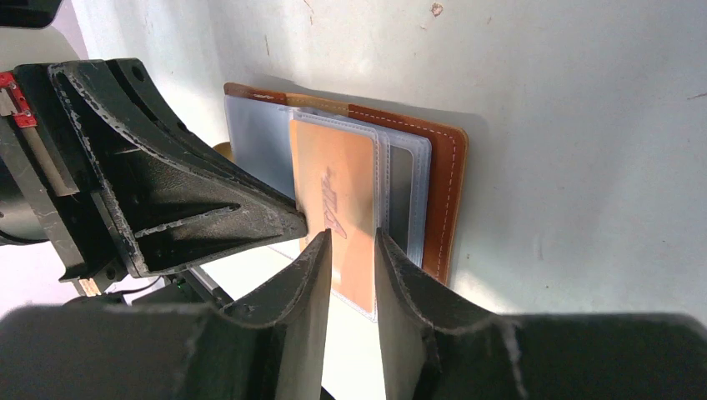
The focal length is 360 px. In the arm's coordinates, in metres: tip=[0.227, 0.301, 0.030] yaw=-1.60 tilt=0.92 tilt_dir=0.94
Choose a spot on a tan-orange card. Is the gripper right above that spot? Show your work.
Tan-orange card: at (332, 152)
Going straight down, the gripper lands at: (371, 232)
Gap right in the image ≈ -0.022 m
Gap up in the image ≈ 0.031 m
Image right, in the arm's axes = (cos(yaw), sin(yaw)) = (cos(-1.60), sin(-1.60)) = (-0.029, -1.000)
Image up, in the arm's axes = (-sin(yaw), cos(yaw)) = (1.000, -0.029)
Move = gap right × image right + gap up × image up = -0.022 × (-0.029, -1.000) + 0.031 × (1.000, -0.029) = (0.032, 0.021) m
Goal = tip + move = (0.227, 0.301) + (0.032, 0.021) = (0.259, 0.322) m
Length of the move = √(0.032² + 0.021²) = 0.038 m
Lined up (within 0.02 m)? 0.038 ≥ 0.02, so no
